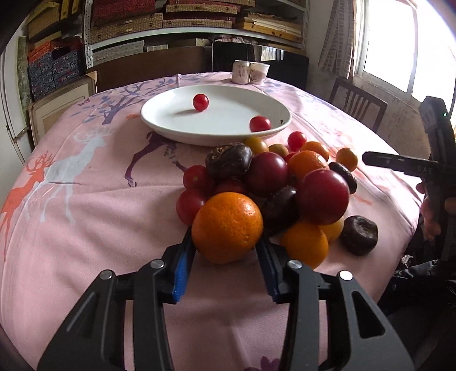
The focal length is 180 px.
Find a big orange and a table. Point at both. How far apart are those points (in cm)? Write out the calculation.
Big orange: pixel (227, 227), depth ≈ 9.9 cm
Table: pixel (85, 243), depth ≈ 11.6 cm
Difference in the image plane ≈ 13.1 cm
Depth difference = 11.6 − 9.9 = 1.7 cm
Distance = √(difference in the image plane² + depth difference²) = √(13.1² + 1.7²) = 13.2 cm
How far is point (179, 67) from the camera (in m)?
1.026
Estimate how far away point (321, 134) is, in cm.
29.7
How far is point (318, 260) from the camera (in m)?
0.100
